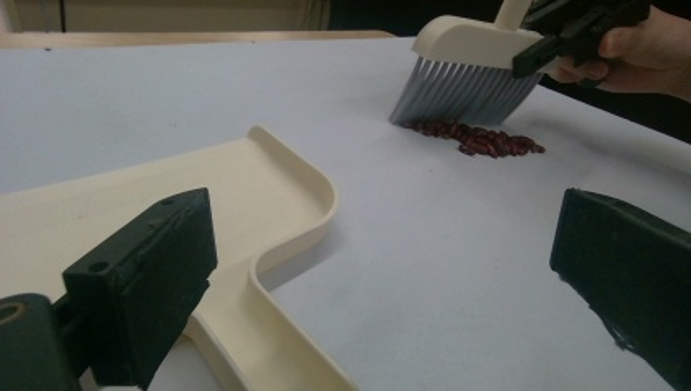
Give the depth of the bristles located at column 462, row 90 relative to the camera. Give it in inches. 12.5 in.
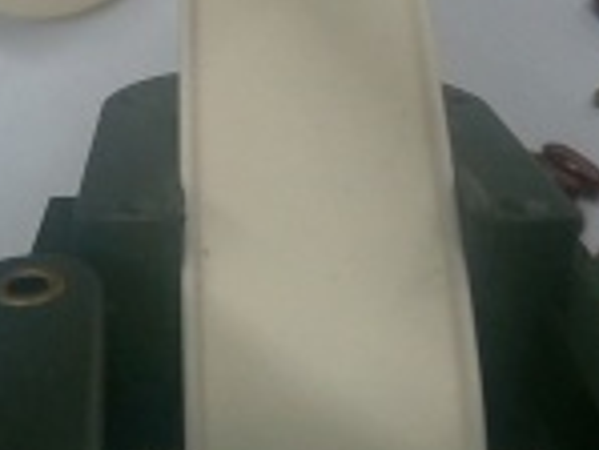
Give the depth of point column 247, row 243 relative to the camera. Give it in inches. 3.2 in.
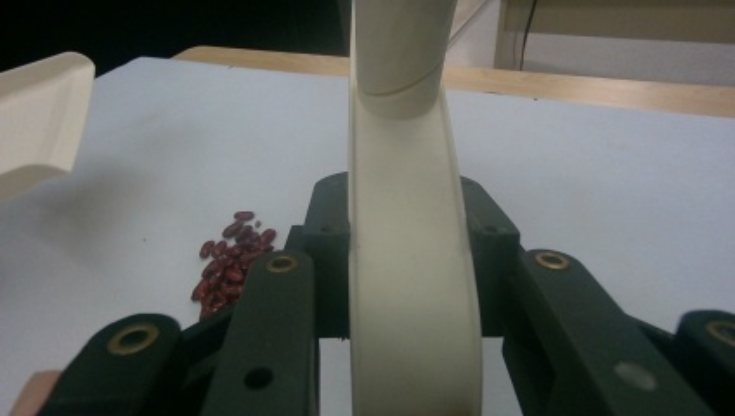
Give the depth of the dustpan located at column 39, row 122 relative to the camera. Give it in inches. 10.7 in.
